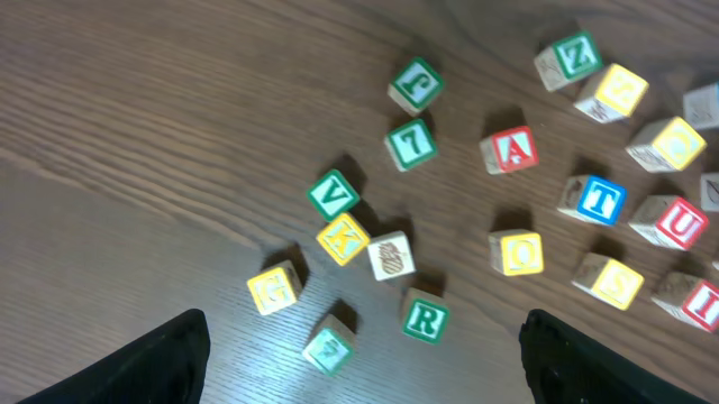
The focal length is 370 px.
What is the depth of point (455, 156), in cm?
30.6
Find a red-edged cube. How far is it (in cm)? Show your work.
Pixel: (508, 147)
Opposite edges: (503, 131), (515, 170)
Size in the image = √((515 - 503)² + (170 - 131)²) = 41 px
Actual size ≈ 3.1 cm
Depth = focal length × actual size / size in the image = 370 × 3.1 / 41 = 28.0 cm
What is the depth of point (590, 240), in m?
0.305
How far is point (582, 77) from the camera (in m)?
0.301
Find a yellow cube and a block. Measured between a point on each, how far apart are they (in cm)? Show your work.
Yellow cube: at (343, 239), depth ≈ 27.9 cm
Block: at (612, 91), depth ≈ 27.2 cm
Offset across the image ≈ 23.2 cm
Depth offset = 27.9 - 27.2 = 0.7 cm
Straight-line distance = √(offset across the image² + depth offset²) = √(23.2² + 0.7²) = 23.2 cm
